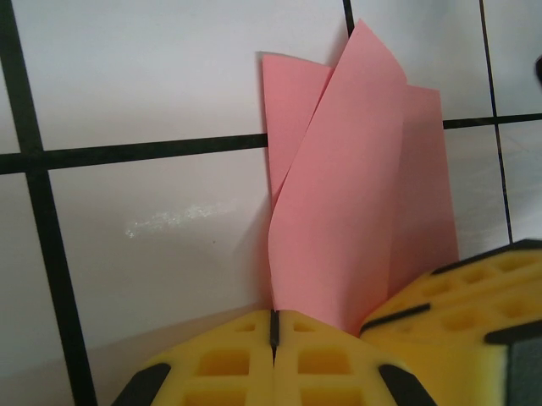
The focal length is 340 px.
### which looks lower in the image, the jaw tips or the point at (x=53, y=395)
the point at (x=53, y=395)

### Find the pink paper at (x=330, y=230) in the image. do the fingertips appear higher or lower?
lower

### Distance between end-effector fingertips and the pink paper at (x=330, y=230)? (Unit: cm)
3.5 cm

